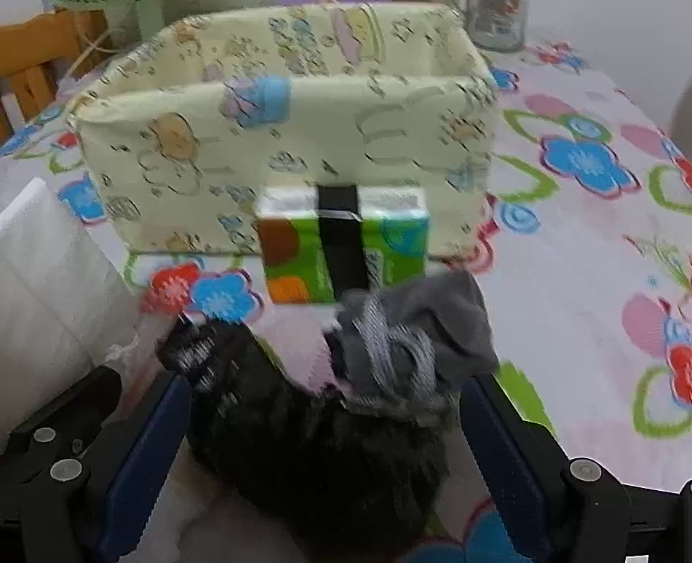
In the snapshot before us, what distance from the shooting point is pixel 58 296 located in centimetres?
12.2

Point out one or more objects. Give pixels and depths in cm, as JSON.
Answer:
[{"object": "flowered tablecloth", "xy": [691, 273], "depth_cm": 21.0}, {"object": "yellow fabric bin", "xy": [284, 135], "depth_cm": 17.6}, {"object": "tissue pack", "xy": [343, 243], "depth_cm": 18.4}]

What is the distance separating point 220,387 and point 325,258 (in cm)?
7.3

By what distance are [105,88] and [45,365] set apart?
15.5 centimetres

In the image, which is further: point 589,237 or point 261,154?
point 589,237

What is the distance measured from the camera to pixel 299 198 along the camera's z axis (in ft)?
0.603

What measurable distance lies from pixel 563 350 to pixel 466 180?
0.289 ft

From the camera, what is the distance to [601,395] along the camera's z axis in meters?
0.167

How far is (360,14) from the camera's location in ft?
0.860

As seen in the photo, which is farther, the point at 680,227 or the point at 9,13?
the point at 9,13

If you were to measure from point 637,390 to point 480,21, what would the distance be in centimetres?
46.1

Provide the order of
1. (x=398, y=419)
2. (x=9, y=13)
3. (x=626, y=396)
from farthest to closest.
(x=9, y=13) → (x=626, y=396) → (x=398, y=419)

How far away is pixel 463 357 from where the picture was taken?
138 mm

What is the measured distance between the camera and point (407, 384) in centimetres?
14.0

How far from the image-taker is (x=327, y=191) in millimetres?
186

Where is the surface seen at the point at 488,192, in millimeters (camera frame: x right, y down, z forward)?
(90, -55, 267)

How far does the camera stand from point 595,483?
6.9 cm

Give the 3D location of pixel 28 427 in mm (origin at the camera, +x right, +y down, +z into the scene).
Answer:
(-90, 43, 100)
